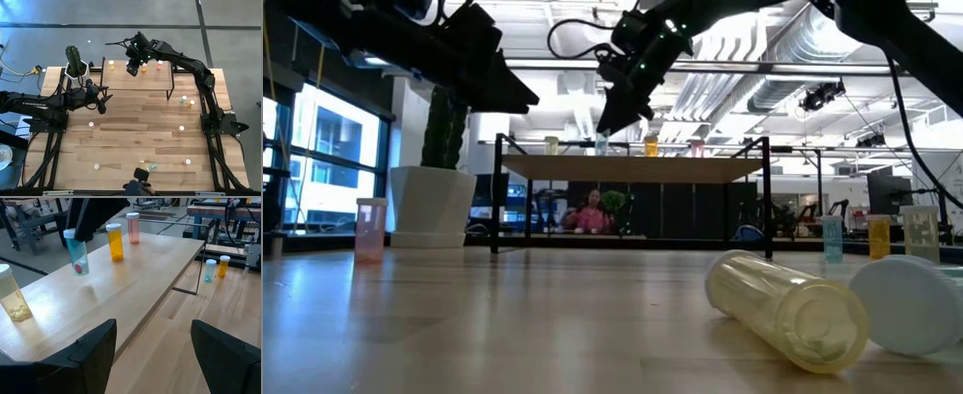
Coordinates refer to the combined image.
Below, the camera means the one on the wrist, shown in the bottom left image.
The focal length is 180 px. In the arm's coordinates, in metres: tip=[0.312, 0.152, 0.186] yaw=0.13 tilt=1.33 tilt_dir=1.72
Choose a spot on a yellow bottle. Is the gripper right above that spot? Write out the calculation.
Yellow bottle: pixel (6, 292)
Where the gripper would land: (158, 377)
Gap right in the image: about -0.154 m
Gap up in the image: about 0.076 m
Image right, in the arm's axes = (cos(yaw), sin(yaw)) = (cos(0.13), sin(0.13)) = (0.992, 0.130)
Image up, in the arm's axes = (-sin(yaw), cos(yaw)) = (-0.130, 0.992)
Move = gap right * image right + gap up * image up = -0.154 * (0.992, 0.130) + 0.076 * (-0.130, 0.992) = (-0.163, 0.055) m
Target = tip + move = (0.312, 0.152) + (-0.163, 0.055) = (0.149, 0.207) m
Distance to move = sqrt((-0.163)^2 + 0.055^2) = 0.172 m
Lined up (within 0.02 m)? 0.172 >= 0.02, so no
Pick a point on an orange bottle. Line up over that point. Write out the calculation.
Orange bottle: pixel (114, 241)
Where the gripper would land: (158, 377)
Gap right in the image: about -0.060 m
Gap up in the image: about 0.232 m
Image right, in the arm's axes = (cos(yaw), sin(yaw)) = (cos(0.13), sin(0.13)) = (0.992, 0.130)
Image up, in the arm's axes = (-sin(yaw), cos(yaw)) = (-0.130, 0.992)
Move = gap right * image right + gap up * image up = -0.060 * (0.992, 0.130) + 0.232 * (-0.130, 0.992) = (-0.090, 0.222) m
Target = tip + move = (0.312, 0.152) + (-0.090, 0.222) = (0.222, 0.374) m
Distance to move = sqrt((-0.090)^2 + 0.222^2) = 0.240 m
Lined up to begin with (within 0.02 m)? 0.240 >= 0.02, so no
